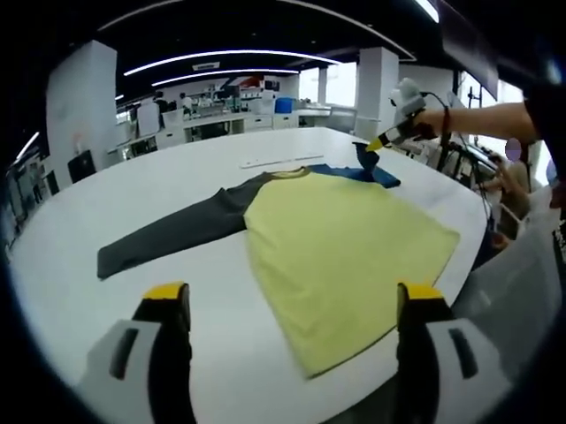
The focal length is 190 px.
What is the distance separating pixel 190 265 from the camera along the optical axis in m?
0.230

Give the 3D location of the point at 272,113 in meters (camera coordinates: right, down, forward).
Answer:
(-0.265, -1.378, 2.479)

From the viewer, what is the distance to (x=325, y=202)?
0.372m

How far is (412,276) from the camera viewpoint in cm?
21.0

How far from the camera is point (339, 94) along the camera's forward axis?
5160 millimetres

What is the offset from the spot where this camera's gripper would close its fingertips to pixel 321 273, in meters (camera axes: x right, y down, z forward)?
(0.042, 0.034, 0.103)

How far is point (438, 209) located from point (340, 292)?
1.187ft

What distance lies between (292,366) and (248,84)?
7.468 meters

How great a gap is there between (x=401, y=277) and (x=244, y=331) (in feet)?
0.689

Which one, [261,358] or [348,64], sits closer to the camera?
[261,358]

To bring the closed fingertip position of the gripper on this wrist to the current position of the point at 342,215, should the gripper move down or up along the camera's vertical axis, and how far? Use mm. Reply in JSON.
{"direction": "up", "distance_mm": 37}

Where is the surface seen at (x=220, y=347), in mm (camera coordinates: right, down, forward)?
(-71, 142, 139)

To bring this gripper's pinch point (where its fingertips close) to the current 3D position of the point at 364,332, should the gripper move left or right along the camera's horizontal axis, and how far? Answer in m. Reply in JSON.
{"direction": "right", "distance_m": 0.081}

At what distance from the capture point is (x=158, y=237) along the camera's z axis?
0.883 feet

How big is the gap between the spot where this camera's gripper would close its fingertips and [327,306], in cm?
9.7

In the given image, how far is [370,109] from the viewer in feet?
12.549

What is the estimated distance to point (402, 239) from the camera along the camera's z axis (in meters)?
0.276

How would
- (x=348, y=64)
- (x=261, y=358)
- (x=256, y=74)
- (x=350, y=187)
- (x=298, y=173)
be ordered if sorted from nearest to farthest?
(x=261, y=358)
(x=350, y=187)
(x=298, y=173)
(x=348, y=64)
(x=256, y=74)

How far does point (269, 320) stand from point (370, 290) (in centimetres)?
12.7

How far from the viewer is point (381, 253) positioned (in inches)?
9.92

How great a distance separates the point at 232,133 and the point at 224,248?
3.132m

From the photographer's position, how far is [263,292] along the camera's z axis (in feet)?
0.667

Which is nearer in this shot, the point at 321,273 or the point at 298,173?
the point at 321,273

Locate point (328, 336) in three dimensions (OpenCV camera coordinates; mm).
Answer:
(38, 132, 155)

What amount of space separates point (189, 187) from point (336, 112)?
9.317 ft

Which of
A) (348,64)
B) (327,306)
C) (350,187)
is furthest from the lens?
(348,64)

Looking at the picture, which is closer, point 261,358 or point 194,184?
point 261,358
